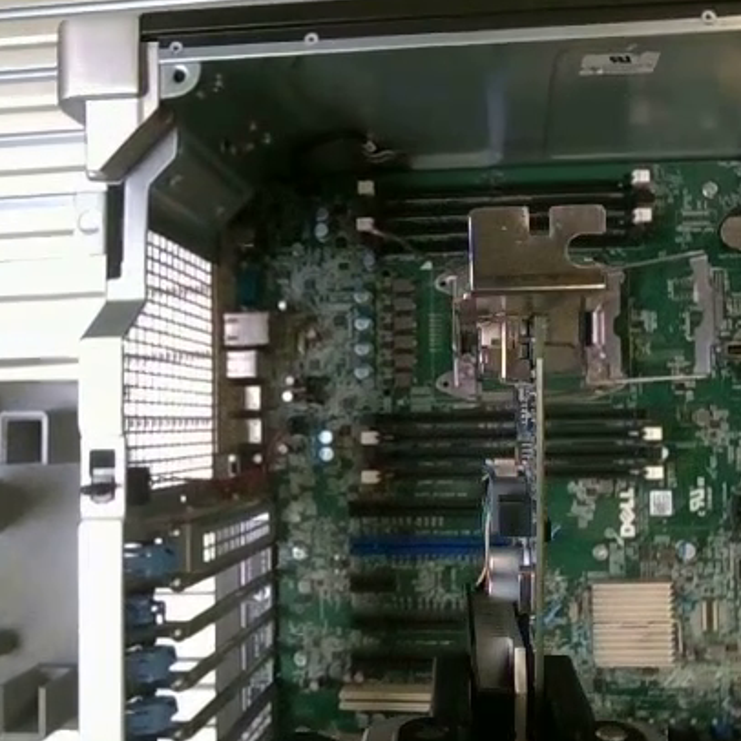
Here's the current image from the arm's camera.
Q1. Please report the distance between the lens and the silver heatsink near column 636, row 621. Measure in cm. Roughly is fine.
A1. 38

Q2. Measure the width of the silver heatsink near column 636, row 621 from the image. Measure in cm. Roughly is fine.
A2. 4

